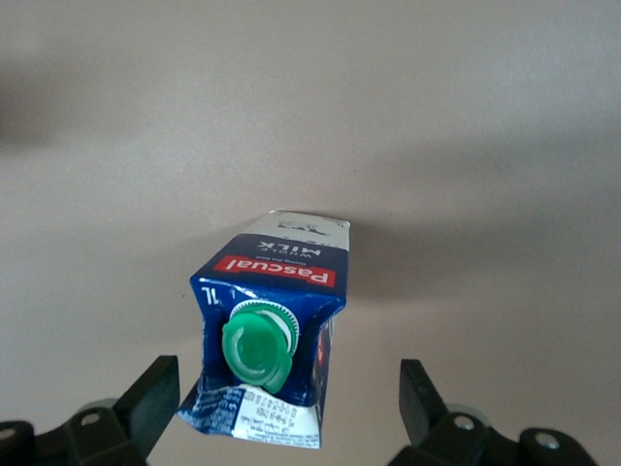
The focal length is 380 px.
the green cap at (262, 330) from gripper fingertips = 0.03m
